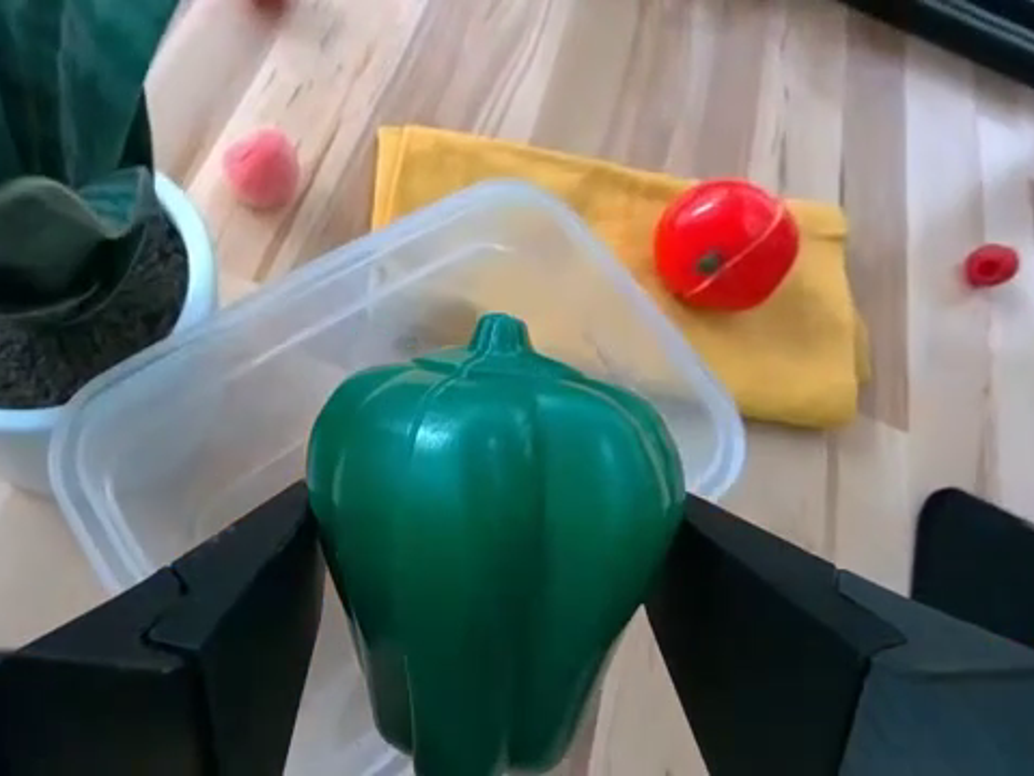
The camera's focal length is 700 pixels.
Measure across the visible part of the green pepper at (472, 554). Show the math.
Real size ≈ 4.3 cm
Edge pixels: (341, 595), (683, 490)
Apparent size = √((683 - 341)² + (595 - 490)²) = 358 px
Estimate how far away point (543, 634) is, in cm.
7.9
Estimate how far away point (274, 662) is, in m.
0.079
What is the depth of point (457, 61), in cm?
36.7
